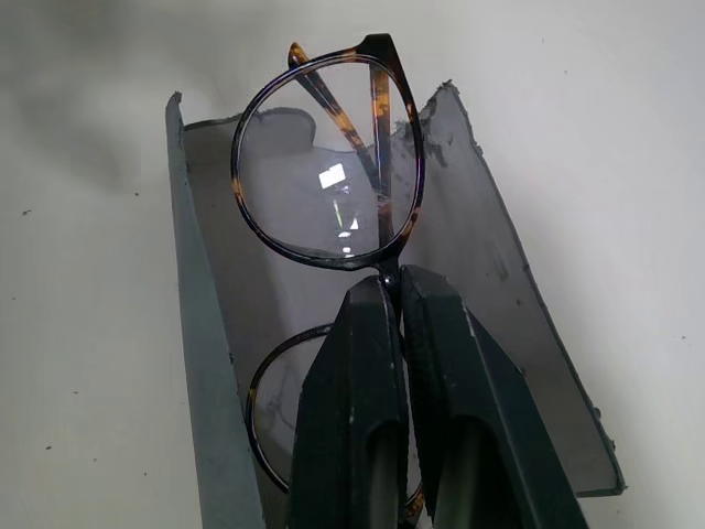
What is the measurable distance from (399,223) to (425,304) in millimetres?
43

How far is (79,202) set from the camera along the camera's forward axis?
171 mm

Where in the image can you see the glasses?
[329, 164]

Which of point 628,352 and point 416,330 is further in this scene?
point 628,352

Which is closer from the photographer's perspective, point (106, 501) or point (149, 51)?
point (106, 501)

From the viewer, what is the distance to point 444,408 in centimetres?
6.1

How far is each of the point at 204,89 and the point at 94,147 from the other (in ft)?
0.18

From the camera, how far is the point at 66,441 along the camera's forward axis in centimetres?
13.8

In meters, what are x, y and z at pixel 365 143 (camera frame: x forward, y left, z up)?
(0.126, -0.005, 0.035)

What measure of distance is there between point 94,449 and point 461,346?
0.13 m

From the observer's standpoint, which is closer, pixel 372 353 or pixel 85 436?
pixel 372 353

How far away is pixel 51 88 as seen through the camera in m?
0.19

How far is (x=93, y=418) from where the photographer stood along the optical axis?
0.463 feet

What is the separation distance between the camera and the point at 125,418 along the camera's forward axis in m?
0.14

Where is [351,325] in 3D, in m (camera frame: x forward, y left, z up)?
(0.075, -0.001, -0.011)

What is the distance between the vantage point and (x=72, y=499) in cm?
13.2

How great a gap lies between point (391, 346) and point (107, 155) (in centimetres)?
16.4

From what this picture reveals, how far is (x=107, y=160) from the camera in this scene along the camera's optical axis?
18.0 cm
